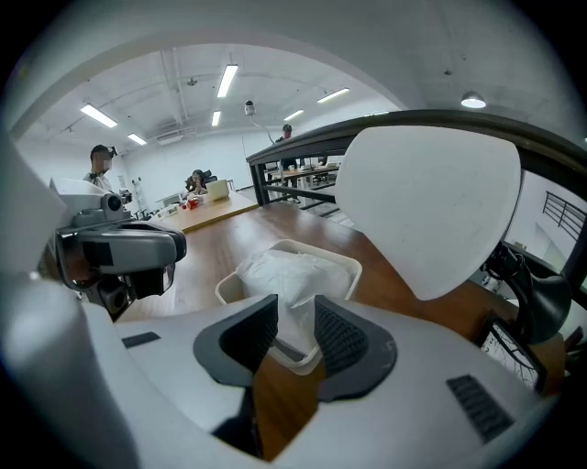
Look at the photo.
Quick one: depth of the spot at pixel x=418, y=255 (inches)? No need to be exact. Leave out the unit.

4

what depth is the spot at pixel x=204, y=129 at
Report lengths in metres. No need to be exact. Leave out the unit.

3.65

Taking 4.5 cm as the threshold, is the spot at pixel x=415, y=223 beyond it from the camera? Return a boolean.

True

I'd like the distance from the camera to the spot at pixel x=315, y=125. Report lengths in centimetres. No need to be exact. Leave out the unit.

419

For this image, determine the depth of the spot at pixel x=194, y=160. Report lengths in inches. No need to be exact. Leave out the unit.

154

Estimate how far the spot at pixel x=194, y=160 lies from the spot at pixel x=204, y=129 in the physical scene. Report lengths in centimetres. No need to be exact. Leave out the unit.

115

